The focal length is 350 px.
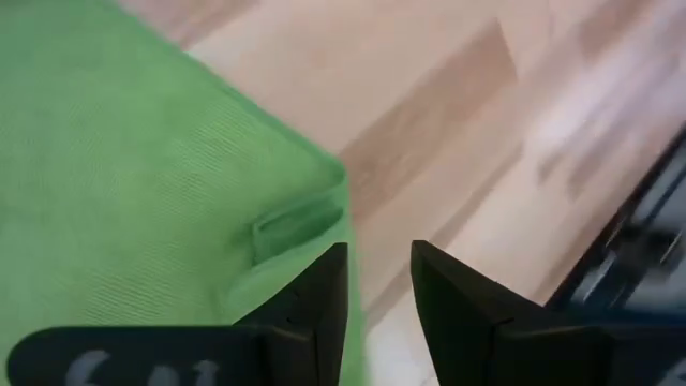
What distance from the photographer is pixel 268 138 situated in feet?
0.606

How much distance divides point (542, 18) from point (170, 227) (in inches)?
11.52

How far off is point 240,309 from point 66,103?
123mm

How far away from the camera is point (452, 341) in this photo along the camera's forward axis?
74 millimetres

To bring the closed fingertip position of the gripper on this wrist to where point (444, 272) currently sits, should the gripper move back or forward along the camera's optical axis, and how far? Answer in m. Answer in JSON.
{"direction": "back", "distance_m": 0.029}

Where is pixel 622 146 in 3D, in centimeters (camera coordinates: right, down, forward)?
(26.3, -4.8, 32.7)

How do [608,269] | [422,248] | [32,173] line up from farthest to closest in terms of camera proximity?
1. [608,269]
2. [32,173]
3. [422,248]

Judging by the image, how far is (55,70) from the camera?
5.63 inches

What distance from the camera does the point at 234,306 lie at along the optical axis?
0.595 feet

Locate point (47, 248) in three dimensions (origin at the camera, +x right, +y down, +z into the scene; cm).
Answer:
(-13.0, 2.2, 15.0)

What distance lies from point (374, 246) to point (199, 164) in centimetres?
11.4

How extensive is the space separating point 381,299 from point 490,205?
0.110m

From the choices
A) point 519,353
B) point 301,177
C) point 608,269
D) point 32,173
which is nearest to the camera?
point 519,353

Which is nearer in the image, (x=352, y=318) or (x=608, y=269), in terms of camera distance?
(x=352, y=318)

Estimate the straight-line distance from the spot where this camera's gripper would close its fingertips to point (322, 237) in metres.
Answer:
0.086

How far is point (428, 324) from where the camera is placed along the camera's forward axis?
3.54 inches

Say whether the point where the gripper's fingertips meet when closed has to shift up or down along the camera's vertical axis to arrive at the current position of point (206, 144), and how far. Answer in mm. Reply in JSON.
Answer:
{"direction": "up", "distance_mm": 45}

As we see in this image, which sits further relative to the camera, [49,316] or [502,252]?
[502,252]

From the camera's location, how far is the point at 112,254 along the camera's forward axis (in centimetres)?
16.1

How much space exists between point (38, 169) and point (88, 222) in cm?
2.9

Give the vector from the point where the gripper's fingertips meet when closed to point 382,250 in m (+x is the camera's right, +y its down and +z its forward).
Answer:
(0.013, 0.015, 0.115)

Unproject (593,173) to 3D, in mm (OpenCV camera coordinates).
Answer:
(225, -22, 313)

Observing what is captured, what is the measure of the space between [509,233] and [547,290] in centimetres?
7.9

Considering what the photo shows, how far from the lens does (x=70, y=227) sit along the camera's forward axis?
152 millimetres

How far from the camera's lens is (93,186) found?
0.505 feet

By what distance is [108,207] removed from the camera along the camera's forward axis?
0.517 ft

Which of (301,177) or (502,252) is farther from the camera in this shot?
(502,252)
